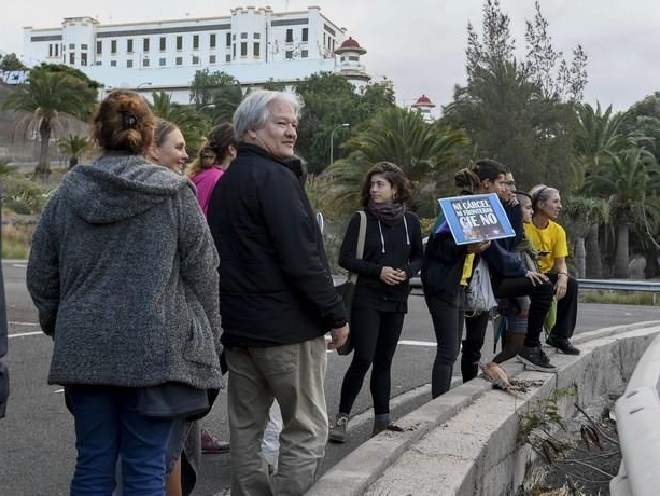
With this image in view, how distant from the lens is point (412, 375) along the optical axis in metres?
8.52

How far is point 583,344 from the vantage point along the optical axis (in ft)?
24.6

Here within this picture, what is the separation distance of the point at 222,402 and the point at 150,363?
12.9ft

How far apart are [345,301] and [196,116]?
163 feet

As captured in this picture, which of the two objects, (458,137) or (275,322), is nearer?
(275,322)

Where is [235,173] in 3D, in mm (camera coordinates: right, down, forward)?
(-424, -335, 3781)

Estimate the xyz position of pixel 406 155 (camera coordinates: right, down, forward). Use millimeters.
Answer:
(2835, -3416, 31451)

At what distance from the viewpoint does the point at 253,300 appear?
3.69 m

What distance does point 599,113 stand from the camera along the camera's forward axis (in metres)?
47.3

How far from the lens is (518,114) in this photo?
35.5 metres

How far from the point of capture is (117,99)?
10.5ft

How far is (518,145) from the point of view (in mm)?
34961

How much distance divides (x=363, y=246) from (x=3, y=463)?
8.42 feet

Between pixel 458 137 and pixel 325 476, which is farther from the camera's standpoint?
pixel 458 137

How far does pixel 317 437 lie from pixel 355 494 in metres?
0.48

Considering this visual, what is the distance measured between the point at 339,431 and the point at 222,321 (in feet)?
6.62

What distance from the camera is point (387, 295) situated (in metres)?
5.44

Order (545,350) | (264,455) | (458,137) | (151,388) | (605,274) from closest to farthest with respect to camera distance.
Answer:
1. (151,388)
2. (264,455)
3. (545,350)
4. (458,137)
5. (605,274)

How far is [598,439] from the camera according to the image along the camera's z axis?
5.33 m

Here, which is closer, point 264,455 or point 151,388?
point 151,388

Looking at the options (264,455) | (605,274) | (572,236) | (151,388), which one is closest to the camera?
(151,388)

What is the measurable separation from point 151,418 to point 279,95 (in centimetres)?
165

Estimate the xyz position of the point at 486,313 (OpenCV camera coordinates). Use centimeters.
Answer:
(114, 48, 621)
